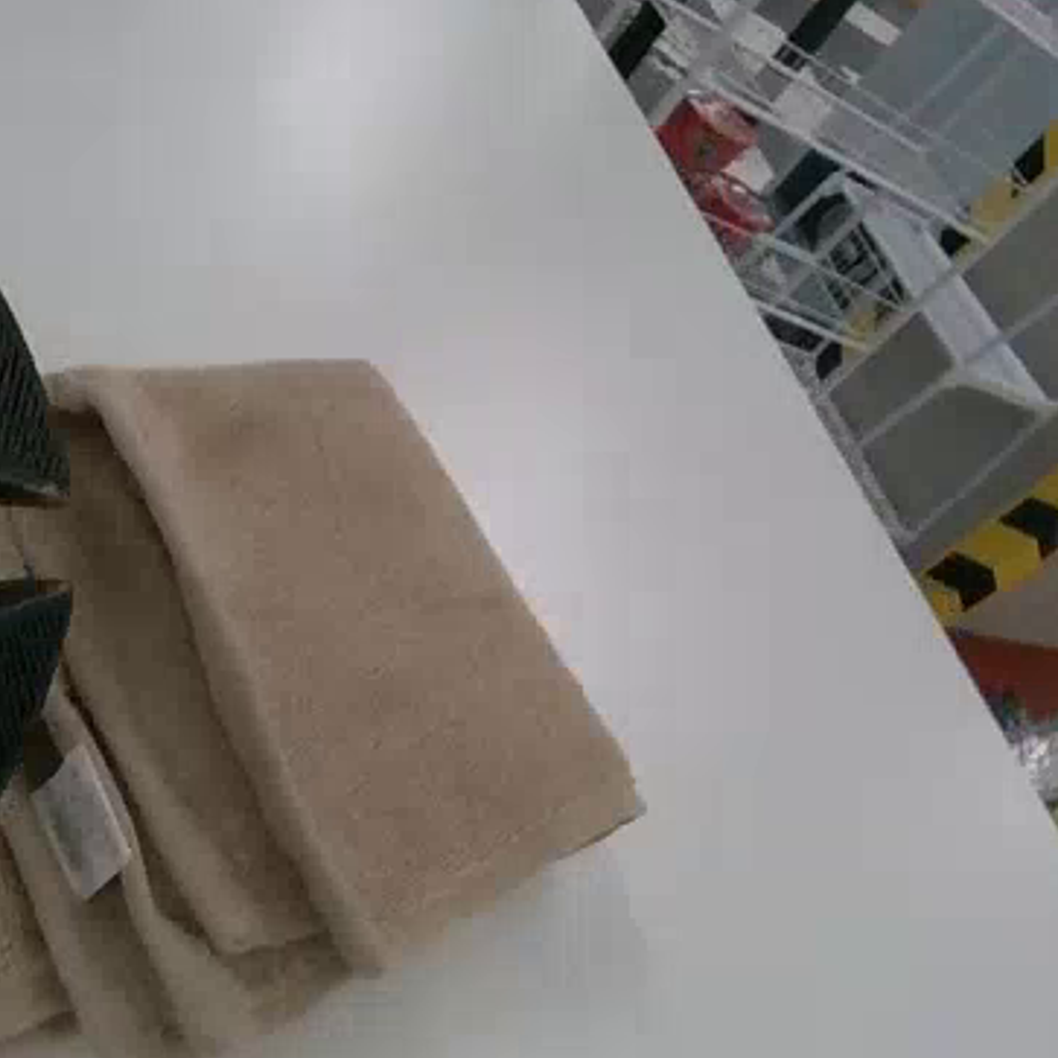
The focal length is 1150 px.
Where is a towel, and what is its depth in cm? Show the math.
Pixel: (322, 718)
Edge pixels: (91, 371), (217, 1050)
Size in pixels = √((217 - 91)² + (1050 - 371)²) = 691 px
True size ≈ 17.0 cm
Depth = focal length · true size / size in pixels = 1150 · 17.0 / 691 = 28.3 cm
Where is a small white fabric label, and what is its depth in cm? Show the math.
Pixel: (77, 805)
Edge pixels: (58, 769), (113, 879)
Size in pixels = √((113 - 58)² + (879 - 769)²) = 123 px
True size ≈ 2.8 cm
Depth = focal length · true size / size in pixels = 1150 · 2.8 / 123 = 26.2 cm
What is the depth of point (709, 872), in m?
0.391
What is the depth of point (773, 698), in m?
0.472
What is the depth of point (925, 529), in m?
2.365
